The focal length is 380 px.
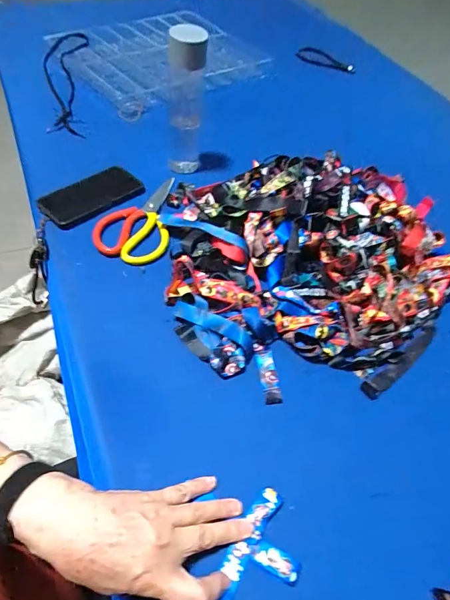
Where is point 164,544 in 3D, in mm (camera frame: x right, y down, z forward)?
(-49, 201, 285)

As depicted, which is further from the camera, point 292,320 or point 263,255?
point 263,255

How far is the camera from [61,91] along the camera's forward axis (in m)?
0.903

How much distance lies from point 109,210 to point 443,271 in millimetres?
507

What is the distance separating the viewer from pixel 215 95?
0.982m

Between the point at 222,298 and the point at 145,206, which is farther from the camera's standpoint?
the point at 145,206

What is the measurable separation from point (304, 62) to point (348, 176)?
0.679m

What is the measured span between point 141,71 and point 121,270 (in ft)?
2.208

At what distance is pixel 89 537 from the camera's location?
0.269 metres

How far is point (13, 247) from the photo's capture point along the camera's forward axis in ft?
5.118

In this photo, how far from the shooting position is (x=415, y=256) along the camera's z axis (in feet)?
1.887

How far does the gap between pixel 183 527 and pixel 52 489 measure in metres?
0.117

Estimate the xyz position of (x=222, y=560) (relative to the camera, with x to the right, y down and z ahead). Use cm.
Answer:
(-0.2, 24.3, 32.6)

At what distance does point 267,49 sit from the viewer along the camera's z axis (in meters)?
1.117

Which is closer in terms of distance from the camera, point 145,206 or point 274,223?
point 274,223

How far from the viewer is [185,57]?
629 mm

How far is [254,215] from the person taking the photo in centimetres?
57.4

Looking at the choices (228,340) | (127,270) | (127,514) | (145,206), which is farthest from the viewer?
(145,206)

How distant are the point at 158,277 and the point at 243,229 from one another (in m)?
0.149

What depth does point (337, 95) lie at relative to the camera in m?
1.108

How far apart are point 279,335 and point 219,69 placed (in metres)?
0.768

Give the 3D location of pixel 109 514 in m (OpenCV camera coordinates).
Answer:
(-0.095, 0.177, 0.285)

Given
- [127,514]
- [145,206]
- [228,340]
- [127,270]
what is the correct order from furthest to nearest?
[145,206] > [127,270] > [228,340] > [127,514]
